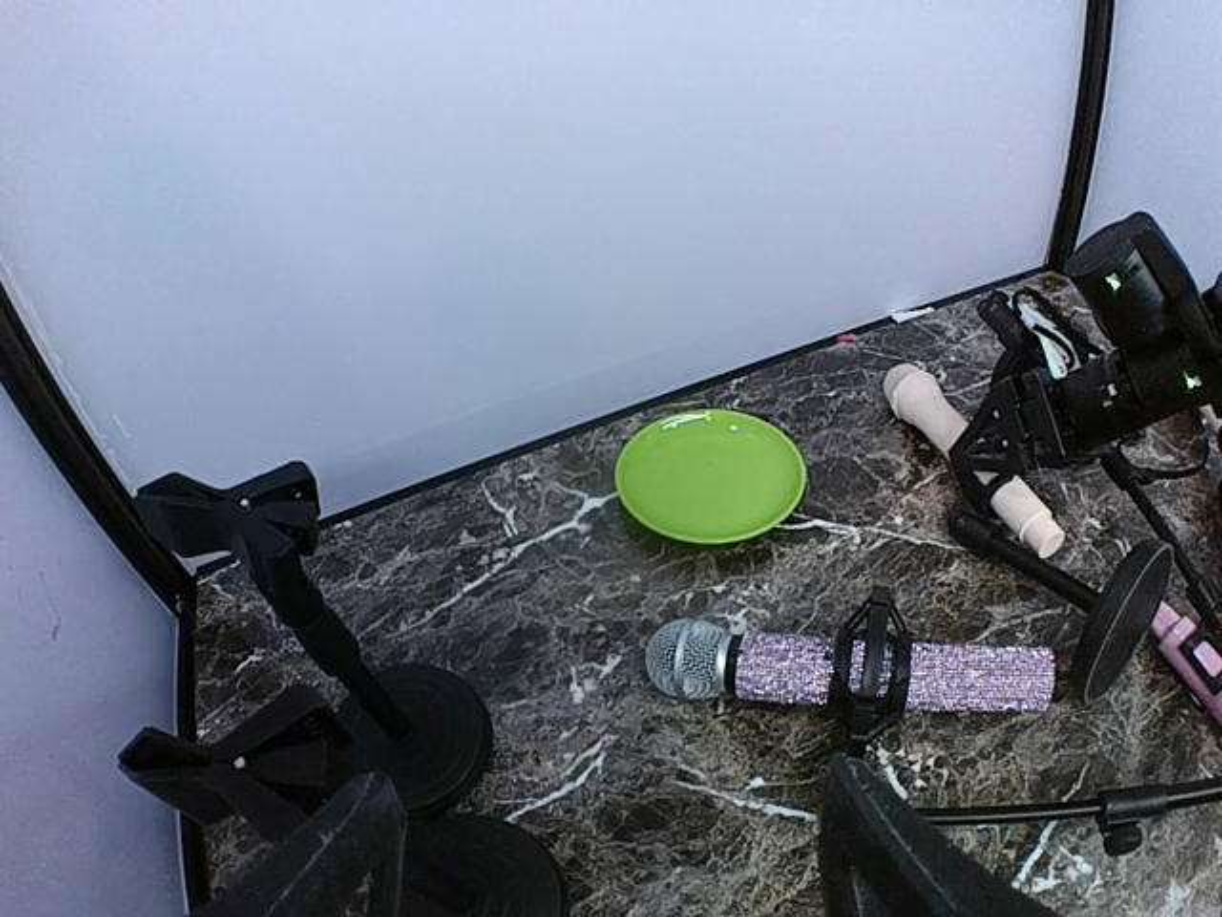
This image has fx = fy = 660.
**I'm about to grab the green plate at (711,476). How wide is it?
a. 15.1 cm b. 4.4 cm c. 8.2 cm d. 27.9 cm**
a

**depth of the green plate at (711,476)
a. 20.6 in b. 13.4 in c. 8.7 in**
a

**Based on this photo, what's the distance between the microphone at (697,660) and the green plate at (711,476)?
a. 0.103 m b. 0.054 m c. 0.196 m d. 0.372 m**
c

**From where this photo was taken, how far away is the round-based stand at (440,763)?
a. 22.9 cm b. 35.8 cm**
b

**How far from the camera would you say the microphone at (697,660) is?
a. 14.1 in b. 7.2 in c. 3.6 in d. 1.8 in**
a

